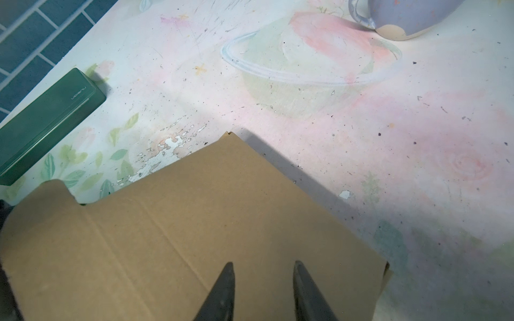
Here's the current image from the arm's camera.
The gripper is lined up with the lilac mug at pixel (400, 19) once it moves 0.180m right and 0.142m up.
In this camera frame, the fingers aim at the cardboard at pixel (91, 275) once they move down.
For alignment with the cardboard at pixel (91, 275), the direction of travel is left.
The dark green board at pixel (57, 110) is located 0.394m from the end effector's fingertips.
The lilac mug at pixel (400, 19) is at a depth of 0.230m.
